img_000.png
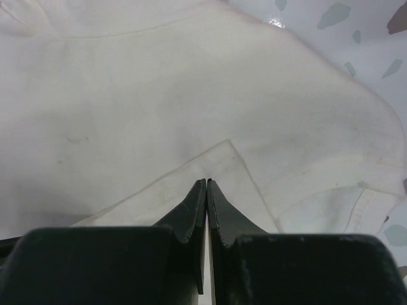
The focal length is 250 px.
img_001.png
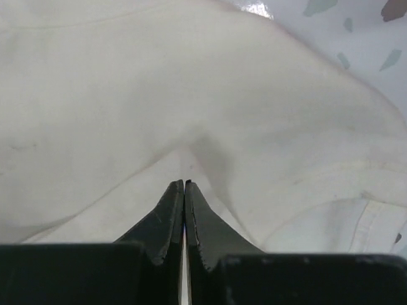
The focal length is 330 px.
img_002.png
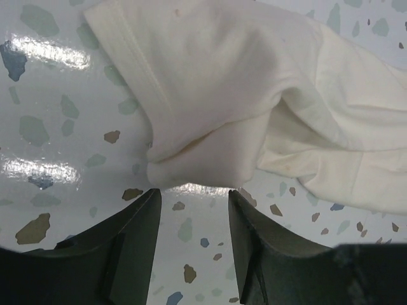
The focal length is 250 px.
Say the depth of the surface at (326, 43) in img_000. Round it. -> About 0.16 m from the camera.
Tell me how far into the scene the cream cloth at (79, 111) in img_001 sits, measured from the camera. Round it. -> 0.21 m or so.
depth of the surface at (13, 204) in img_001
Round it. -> Roughly 0.23 m from the viewpoint.
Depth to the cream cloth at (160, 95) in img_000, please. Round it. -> I'd estimate 0.19 m.
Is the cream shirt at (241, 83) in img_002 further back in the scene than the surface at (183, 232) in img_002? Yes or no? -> no
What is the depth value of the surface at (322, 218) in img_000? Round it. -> Its depth is about 0.21 m.
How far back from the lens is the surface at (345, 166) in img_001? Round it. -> Around 0.21 m.
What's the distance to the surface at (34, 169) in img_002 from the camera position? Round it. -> It's roughly 0.16 m from the lens.
